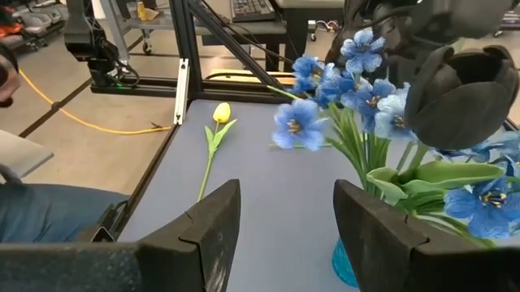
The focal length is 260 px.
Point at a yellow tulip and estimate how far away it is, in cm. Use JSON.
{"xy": [223, 110], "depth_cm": 58.4}
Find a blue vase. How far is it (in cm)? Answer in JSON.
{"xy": [342, 267], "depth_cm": 33.8}
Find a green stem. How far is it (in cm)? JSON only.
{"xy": [210, 157], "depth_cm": 51.0}
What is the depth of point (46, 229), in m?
0.648
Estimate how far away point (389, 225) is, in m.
0.068
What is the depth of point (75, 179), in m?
1.608
